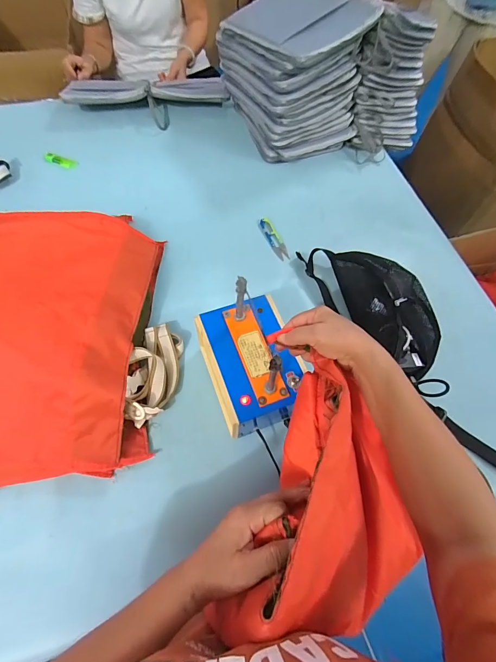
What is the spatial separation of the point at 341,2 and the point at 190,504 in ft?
3.132

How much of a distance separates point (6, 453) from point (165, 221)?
0.525 metres

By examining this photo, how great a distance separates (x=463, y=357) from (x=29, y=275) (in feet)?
2.472

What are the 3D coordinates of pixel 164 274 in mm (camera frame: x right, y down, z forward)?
(-171, -115, 686)

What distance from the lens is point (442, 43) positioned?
135.7 centimetres

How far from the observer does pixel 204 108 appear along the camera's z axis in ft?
3.027

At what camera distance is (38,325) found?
486mm

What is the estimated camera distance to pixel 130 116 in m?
0.887

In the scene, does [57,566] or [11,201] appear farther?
[11,201]

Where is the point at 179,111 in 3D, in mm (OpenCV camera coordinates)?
(-186, -595, 914)

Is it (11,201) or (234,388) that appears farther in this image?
(11,201)

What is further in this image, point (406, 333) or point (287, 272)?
point (287, 272)

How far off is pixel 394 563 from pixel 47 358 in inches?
20.52

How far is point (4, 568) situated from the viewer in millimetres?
465

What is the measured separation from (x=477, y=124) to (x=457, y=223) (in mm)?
372

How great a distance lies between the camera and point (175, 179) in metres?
0.820

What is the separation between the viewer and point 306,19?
0.679 metres

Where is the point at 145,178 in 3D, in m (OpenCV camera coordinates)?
(-0.248, -0.367, 0.813)

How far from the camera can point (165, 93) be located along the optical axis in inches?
33.35

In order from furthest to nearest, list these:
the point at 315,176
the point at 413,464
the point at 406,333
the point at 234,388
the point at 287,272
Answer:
1. the point at 315,176
2. the point at 287,272
3. the point at 406,333
4. the point at 234,388
5. the point at 413,464

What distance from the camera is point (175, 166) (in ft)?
2.736

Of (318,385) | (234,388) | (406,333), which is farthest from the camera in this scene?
(406,333)

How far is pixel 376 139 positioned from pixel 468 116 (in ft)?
2.437
